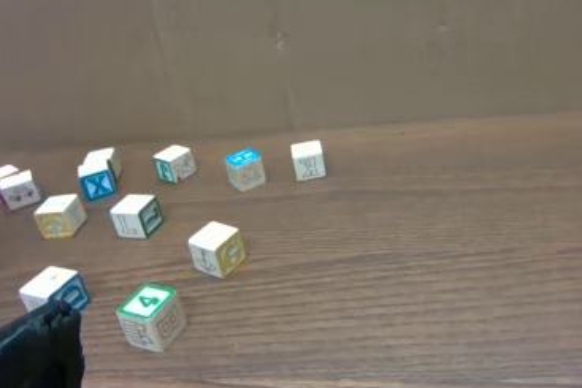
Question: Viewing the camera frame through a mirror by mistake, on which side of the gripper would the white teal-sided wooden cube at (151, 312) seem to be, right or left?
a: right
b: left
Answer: a

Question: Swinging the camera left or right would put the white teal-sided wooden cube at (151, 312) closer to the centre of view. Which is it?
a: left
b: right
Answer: a

